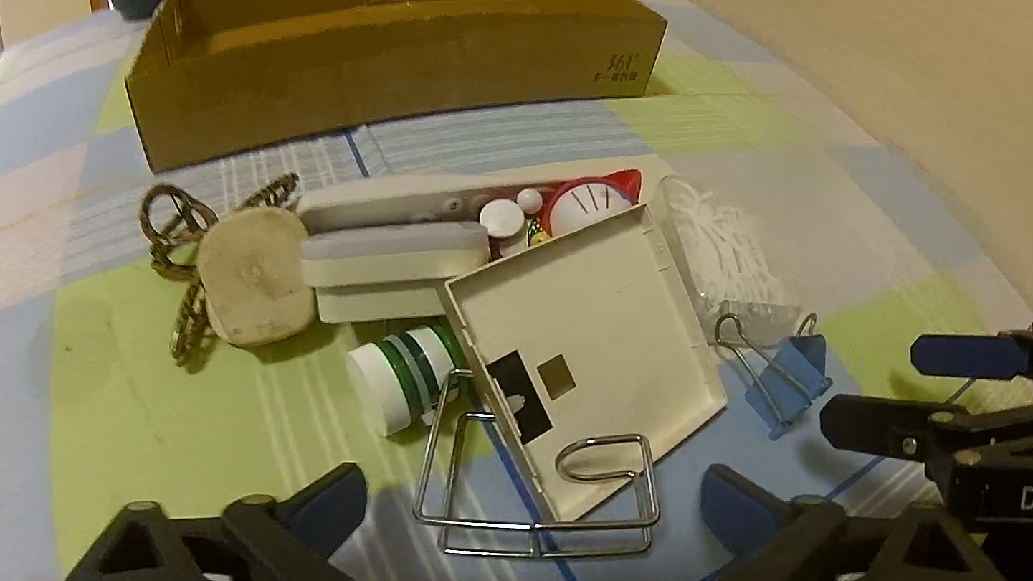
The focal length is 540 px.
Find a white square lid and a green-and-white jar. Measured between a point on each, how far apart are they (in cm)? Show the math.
White square lid: at (586, 350), depth ≈ 18.4 cm
Green-and-white jar: at (406, 377), depth ≈ 16.7 cm
Difference across the image ≈ 5.9 cm
Depth difference = 18.4 - 16.7 = 1.7 cm
Straight-line distance = sqrt(difference across the image^2 + depth difference^2) = sqrt(5.9^2 + 1.7^2) = 6.1 cm
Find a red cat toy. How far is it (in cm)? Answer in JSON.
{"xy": [592, 199], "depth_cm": 20.5}
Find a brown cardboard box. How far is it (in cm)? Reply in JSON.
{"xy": [400, 54], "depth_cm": 25.9}
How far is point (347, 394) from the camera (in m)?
0.188
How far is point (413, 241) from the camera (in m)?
0.163
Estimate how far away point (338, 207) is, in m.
0.198
